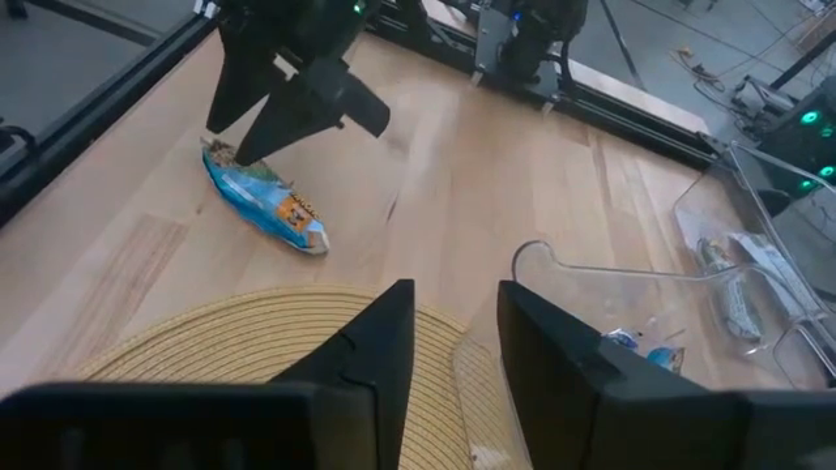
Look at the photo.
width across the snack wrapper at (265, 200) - 4.0 centimeters
